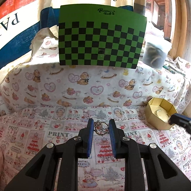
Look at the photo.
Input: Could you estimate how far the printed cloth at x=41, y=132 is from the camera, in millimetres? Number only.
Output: 186
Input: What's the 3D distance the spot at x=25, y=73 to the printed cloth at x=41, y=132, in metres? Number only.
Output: 0.17
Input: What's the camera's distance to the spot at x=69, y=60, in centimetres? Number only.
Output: 17
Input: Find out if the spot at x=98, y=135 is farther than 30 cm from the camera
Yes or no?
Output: no
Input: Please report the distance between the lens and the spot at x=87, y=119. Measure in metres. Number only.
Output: 0.24
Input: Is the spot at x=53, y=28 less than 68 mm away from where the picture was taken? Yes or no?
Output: no
